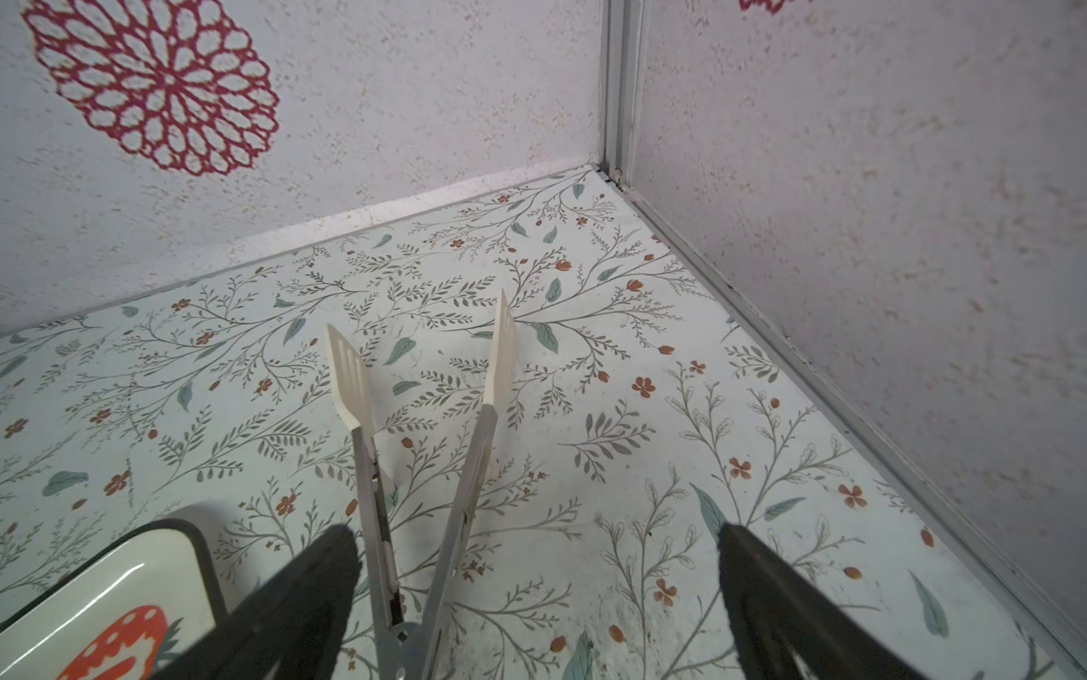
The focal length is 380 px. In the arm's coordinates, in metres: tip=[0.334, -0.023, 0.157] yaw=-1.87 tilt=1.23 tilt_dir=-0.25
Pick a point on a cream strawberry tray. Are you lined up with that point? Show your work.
Cream strawberry tray: at (137, 603)
Where the gripper would land if lowered straight down: (570, 635)
Gap right in the image ~ -0.255 m
Gap up in the image ~ 0.019 m
Image right, in the arm's axes = (cos(yaw), sin(yaw)) = (cos(-1.87), sin(-1.87)) = (-0.295, -0.956)
Image up, in the arm's axes = (-sin(yaw), cos(yaw)) = (0.956, -0.295)
Move = gap right * image right + gap up * image up = -0.255 * (-0.295, -0.956) + 0.019 * (0.956, -0.295) = (0.093, 0.238) m
New position = tip + move = (0.334, -0.023) + (0.093, 0.238) = (0.427, 0.215) m
Distance to move = sqrt(0.093**2 + 0.238**2) = 0.256 m
Lined up (within 0.02 m)? 0.256 >= 0.02, so no
